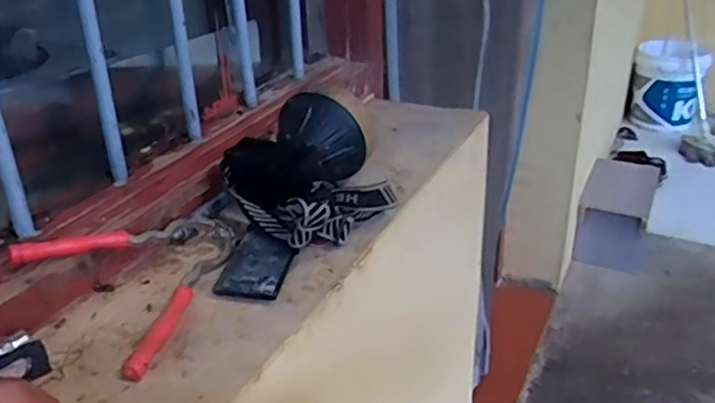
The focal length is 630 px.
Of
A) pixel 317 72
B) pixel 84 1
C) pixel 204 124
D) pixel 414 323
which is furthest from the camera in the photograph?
pixel 317 72

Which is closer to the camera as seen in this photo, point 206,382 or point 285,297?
point 206,382

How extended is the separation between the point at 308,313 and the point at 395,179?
8.72 inches

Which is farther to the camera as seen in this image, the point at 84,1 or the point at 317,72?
the point at 317,72

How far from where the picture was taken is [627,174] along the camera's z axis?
2652mm

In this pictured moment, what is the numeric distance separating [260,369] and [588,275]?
1716 millimetres

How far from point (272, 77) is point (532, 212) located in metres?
1.22

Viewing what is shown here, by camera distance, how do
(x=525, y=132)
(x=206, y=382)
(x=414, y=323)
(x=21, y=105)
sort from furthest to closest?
(x=525, y=132), (x=414, y=323), (x=21, y=105), (x=206, y=382)

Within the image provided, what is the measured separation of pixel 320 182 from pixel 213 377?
19.7 centimetres

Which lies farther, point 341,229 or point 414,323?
point 414,323

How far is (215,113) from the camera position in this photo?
0.67 meters

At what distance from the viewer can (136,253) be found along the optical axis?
1.764 ft

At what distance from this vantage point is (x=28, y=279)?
0.45m

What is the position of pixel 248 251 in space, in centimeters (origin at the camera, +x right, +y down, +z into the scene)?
(-9.1, 4.1, 52.3)

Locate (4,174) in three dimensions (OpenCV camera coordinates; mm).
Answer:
(-262, -20, 450)

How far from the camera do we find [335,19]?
0.84 metres

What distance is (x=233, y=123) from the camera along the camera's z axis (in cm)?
68.9

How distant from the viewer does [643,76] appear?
2.66 meters

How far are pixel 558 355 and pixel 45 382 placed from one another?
166.5cm

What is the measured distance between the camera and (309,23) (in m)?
0.86

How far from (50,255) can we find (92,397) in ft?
0.39

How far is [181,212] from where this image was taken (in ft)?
1.88

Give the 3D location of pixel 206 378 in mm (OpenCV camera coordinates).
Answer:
(-100, 117, 417)
